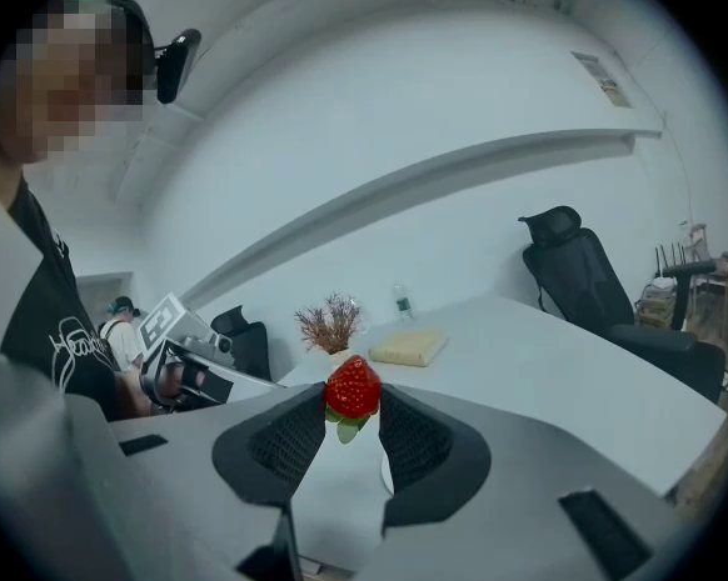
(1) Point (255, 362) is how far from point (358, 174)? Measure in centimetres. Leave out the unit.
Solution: 121.4
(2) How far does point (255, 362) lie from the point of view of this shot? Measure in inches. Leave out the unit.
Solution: 40.2
